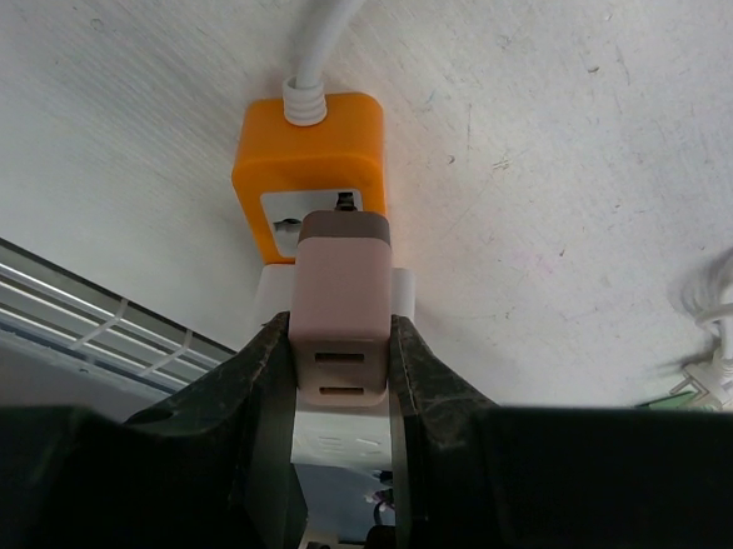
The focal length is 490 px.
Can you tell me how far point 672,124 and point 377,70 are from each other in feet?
0.35

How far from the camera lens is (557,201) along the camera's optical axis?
0.20m

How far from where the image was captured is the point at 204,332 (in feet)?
0.97

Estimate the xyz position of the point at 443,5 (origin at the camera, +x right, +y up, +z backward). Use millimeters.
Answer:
(22, 78, -142)

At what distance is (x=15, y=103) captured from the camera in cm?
17.0

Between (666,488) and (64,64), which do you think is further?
(64,64)

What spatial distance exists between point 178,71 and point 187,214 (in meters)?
0.07

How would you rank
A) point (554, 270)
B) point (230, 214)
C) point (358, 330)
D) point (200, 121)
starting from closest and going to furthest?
1. point (358, 330)
2. point (200, 121)
3. point (230, 214)
4. point (554, 270)

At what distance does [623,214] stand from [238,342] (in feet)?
0.73

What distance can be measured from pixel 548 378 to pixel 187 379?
0.850 ft

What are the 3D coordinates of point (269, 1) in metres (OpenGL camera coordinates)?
(-0.028, 0.080, -0.141)

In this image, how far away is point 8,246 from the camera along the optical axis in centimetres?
24.1

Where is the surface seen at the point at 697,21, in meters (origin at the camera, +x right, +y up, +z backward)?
(0.098, 0.075, -0.144)

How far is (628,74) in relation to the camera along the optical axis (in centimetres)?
15.8

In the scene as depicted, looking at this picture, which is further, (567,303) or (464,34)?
(567,303)

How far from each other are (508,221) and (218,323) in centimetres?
17.3

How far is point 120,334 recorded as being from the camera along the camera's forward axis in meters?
0.31

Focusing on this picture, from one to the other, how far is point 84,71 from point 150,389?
26.6cm

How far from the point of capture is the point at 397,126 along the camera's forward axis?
176 millimetres

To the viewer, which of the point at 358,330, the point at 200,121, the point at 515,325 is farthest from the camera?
the point at 515,325

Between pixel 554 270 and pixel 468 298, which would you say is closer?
pixel 554 270

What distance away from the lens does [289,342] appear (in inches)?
4.74

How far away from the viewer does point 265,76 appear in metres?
0.16
